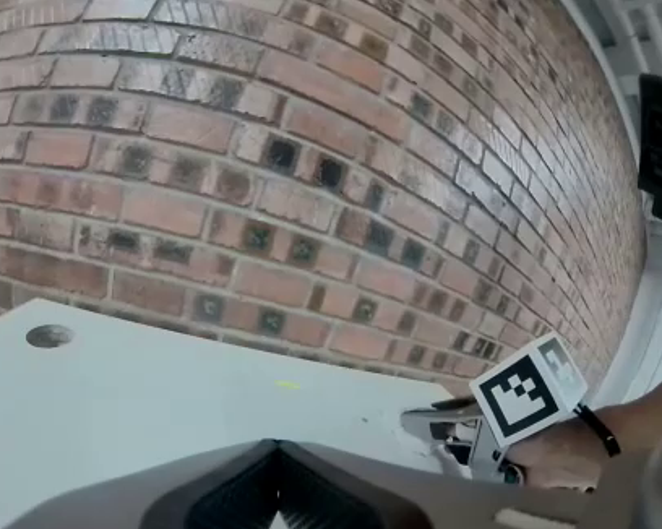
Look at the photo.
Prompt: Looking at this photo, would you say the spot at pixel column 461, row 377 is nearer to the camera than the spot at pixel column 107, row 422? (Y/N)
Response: N

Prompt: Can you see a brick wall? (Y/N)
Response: Y

